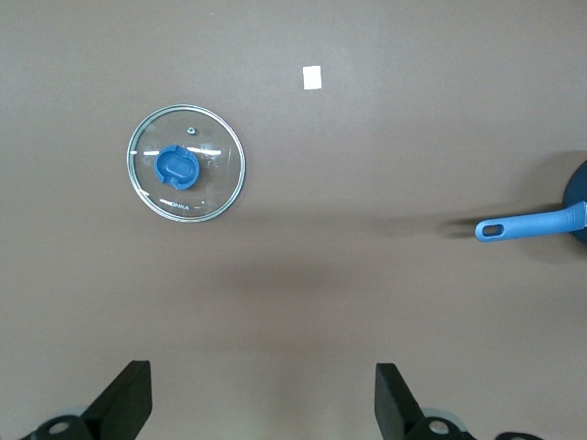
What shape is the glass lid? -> Round
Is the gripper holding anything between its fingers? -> No, there is nothing between the gripper's fingers.
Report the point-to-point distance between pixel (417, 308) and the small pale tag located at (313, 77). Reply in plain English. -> Around 39.3 cm, point to point.
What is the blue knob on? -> The blue knob is on the clear glass lid.
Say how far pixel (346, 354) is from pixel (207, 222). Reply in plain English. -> About 31.5 cm, straight-line.
